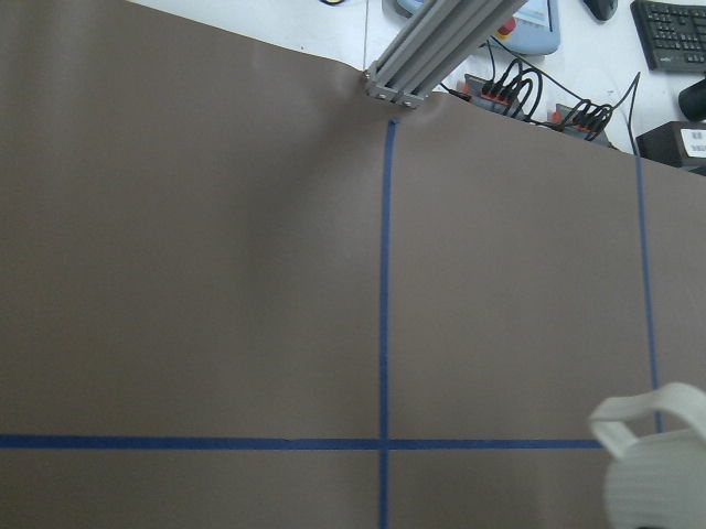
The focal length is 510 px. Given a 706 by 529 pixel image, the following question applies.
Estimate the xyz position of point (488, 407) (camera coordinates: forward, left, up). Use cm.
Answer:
(56.6, -14.8, -15.4)

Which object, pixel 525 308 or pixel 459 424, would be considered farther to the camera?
pixel 525 308

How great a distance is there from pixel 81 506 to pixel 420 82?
0.502 meters

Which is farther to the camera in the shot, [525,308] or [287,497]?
[525,308]

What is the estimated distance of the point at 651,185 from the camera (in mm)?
743

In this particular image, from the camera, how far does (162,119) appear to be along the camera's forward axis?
1.592ft

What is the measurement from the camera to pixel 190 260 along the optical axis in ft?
1.547

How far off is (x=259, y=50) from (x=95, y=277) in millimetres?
283

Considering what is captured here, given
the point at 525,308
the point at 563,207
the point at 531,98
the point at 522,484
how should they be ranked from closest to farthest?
1. the point at 522,484
2. the point at 525,308
3. the point at 563,207
4. the point at 531,98

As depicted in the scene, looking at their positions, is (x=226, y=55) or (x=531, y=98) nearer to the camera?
(x=226, y=55)

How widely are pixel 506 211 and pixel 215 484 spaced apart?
17.35 inches

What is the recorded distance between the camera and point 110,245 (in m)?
0.448

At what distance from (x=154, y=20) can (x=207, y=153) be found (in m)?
0.141

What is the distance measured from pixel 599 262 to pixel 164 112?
553 millimetres

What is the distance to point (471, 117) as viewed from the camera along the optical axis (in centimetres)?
63.3

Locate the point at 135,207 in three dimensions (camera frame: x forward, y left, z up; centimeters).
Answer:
(46.1, 19.6, 5.4)

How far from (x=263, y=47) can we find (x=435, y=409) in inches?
16.56

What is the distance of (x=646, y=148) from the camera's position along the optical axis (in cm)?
89.4

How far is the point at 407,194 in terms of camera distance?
576 millimetres

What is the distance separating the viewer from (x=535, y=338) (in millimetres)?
609

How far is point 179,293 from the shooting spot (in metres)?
0.462

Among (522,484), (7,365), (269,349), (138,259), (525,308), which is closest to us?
(7,365)

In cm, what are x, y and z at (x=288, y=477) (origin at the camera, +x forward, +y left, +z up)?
(46.9, 5.9, -19.2)
